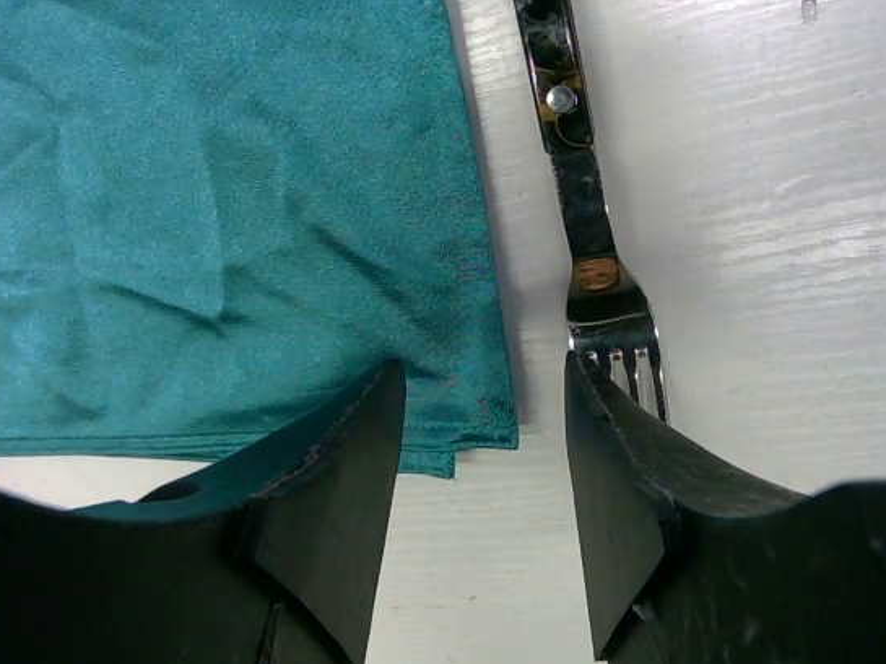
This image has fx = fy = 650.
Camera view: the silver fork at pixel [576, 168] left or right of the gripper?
Right

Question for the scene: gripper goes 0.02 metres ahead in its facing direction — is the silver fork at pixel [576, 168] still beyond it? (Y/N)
Y

